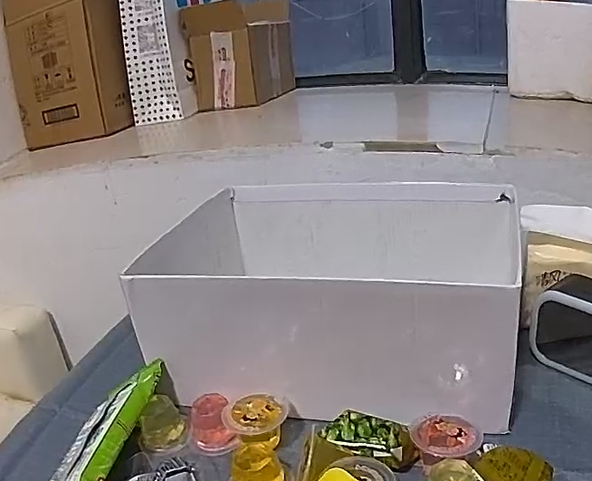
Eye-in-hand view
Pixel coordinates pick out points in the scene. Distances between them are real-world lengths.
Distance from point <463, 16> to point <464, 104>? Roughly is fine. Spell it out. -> thirty-four centimetres
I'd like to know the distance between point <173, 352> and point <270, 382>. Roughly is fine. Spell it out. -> eight centimetres
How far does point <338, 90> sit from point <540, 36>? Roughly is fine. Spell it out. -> forty-one centimetres
